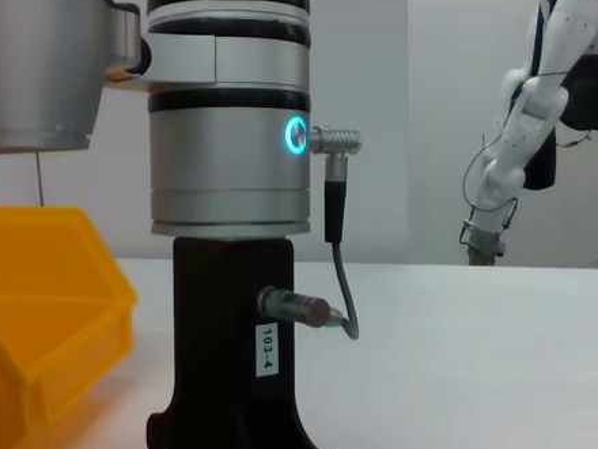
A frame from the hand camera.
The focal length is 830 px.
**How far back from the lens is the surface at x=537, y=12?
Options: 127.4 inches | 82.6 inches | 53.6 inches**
82.6 inches

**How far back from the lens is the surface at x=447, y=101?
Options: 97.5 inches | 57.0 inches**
97.5 inches

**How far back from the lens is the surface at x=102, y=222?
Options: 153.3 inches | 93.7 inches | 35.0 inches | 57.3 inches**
35.0 inches

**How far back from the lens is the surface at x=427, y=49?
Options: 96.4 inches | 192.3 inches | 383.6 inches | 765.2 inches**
96.4 inches

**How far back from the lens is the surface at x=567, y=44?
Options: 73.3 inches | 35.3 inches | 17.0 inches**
73.3 inches

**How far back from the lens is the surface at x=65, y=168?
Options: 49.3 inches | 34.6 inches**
34.6 inches

